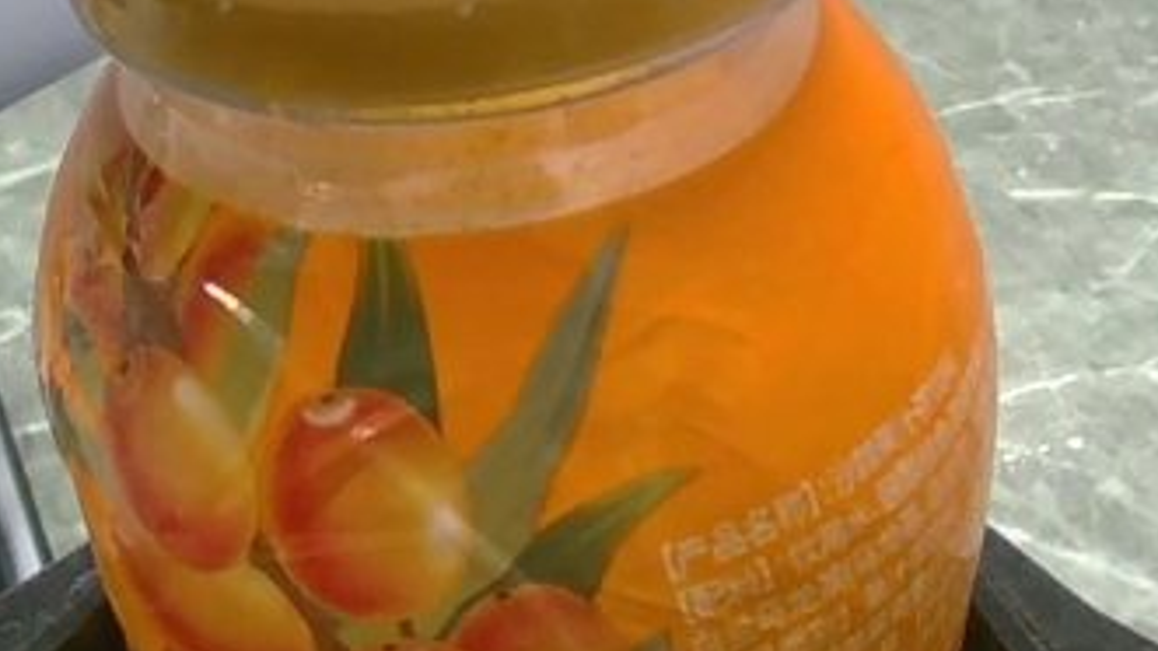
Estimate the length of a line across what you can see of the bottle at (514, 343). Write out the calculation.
True span ≈ 5.4 cm
Edges: (54, 421), (982, 264)
Span in pixels = √((982 - 54)² + (421 - 264)²) = 941 px
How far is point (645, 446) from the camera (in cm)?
7.5
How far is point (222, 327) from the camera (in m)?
0.074
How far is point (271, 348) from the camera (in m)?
0.073
